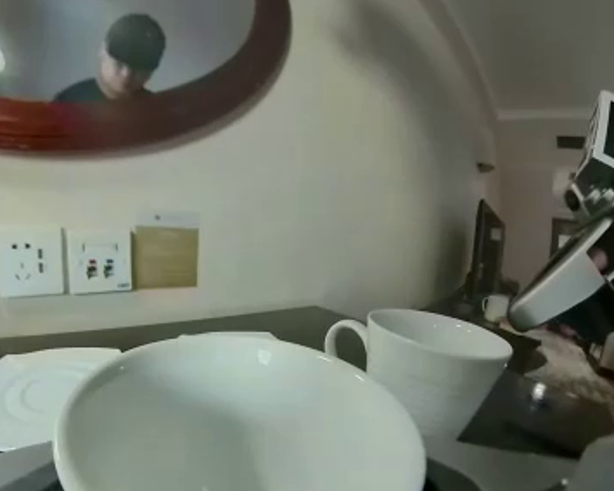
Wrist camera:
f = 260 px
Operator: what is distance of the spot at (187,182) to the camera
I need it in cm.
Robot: around 37.9 cm
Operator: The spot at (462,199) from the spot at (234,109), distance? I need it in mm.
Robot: around 1557 mm
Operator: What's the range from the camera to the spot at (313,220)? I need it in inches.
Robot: around 23.2 in
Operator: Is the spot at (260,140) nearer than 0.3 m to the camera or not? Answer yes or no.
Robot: no
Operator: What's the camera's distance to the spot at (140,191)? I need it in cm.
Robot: around 32.5 cm
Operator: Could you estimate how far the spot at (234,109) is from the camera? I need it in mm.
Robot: around 420 mm
